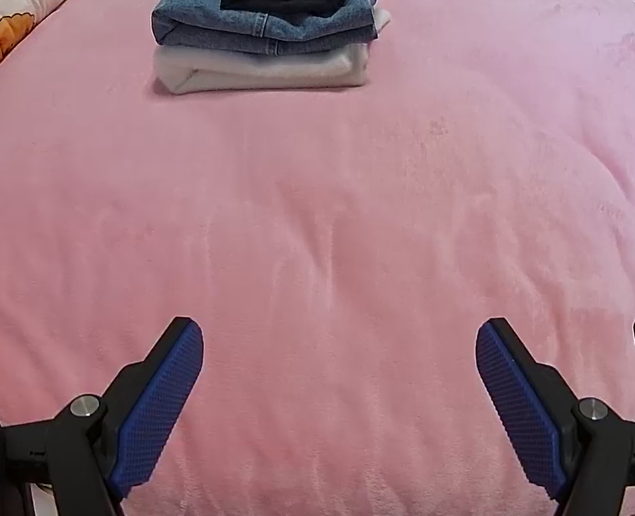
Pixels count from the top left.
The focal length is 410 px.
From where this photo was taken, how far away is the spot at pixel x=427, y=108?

17.2 in

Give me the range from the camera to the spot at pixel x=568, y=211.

14.0 in

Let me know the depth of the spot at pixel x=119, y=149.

16.5 in

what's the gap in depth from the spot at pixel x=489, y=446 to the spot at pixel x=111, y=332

1.9 in

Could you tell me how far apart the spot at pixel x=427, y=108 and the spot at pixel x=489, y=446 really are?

14.1 in

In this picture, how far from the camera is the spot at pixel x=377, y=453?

10.3 in

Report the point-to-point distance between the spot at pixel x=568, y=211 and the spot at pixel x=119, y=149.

19.4 in

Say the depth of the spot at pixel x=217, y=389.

11.3 in

